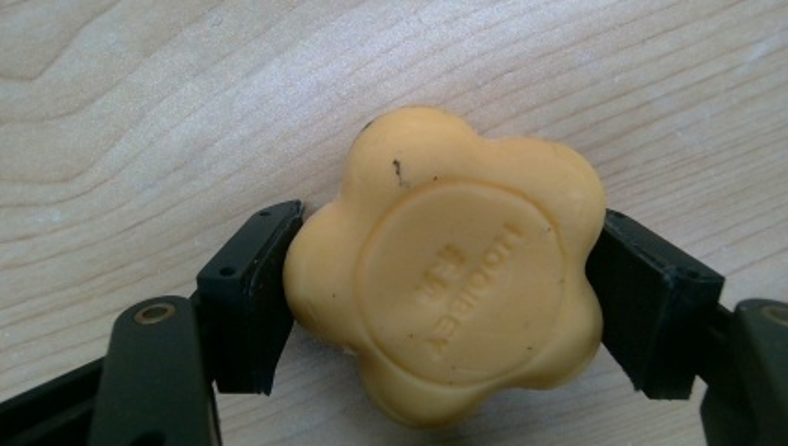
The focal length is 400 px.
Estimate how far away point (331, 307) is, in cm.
7.0
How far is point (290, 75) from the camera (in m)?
0.096
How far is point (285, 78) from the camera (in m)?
0.096
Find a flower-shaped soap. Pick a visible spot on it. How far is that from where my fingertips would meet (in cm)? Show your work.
Where the fingertips would meet: at (430, 230), depth ≈ 11.2 cm
Flower-shaped soap: at (435, 281), depth ≈ 6.4 cm
Forward = object depth - fingertip depth = 6.4 - 11.2 = -4.8 cm
Right of the fingertips ≈ -0.3 cm
Down from the fingertips ≈ 0.7 cm
Straight-line distance = √(forward² + right² + down²) = √((-4.8)² + (-0.3)² + 0.7²) = 4.9 cm
